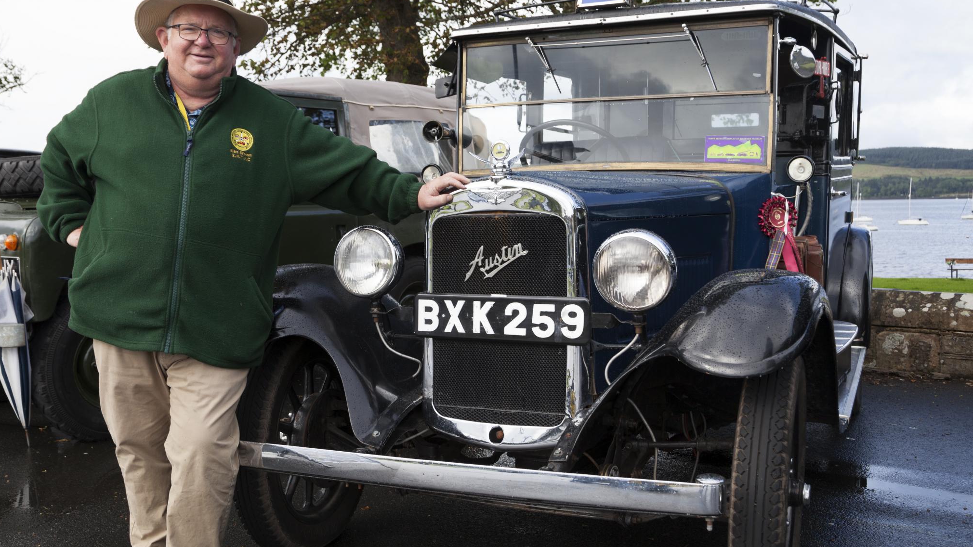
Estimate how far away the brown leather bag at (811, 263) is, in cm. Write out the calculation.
Edges: (807, 235), (821, 285)
True span ≈ 22.7 cm
Span in the image = sqrt((821 - 807)^2 + (285 - 235)^2) = 52 px
Focal length ≈ 920 px
Distance from the camera = focal length * true span / span in the image = 920 * 22.7 / 52 = 401.6 cm
